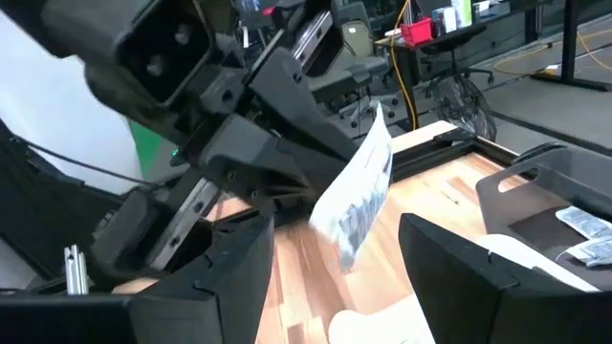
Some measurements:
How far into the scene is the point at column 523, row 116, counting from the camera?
about 237.5 cm
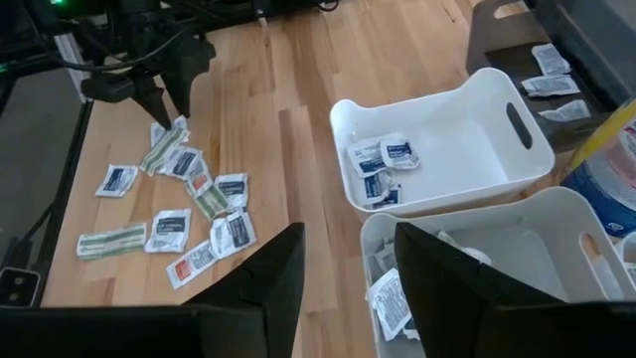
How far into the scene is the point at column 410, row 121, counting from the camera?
about 40.2 cm
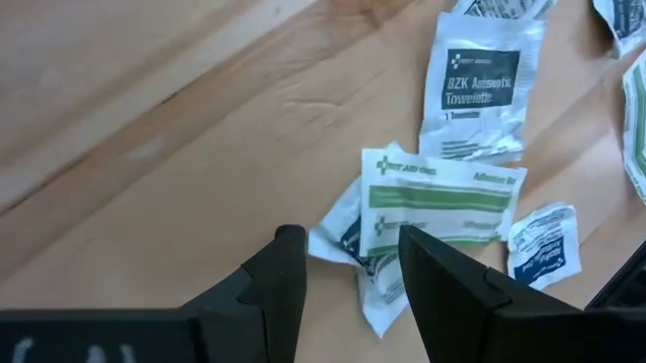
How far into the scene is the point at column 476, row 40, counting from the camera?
about 10.7 cm
